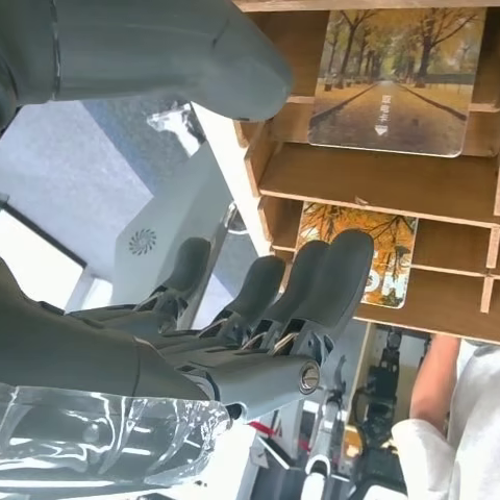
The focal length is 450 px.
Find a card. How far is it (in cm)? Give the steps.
Location: (424, 54)
Edge pixels: (320, 69), (473, 83)
Size in pixels = √((473 - 320)² + (83 - 69)²) = 154 px
Real size ≈ 5.2 cm
Distance from the camera = focal length × real size / size in pixels = 450 × 5.2 / 154 = 15.2 cm
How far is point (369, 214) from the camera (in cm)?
19.7
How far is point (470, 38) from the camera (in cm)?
14.7
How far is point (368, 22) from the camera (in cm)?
15.8
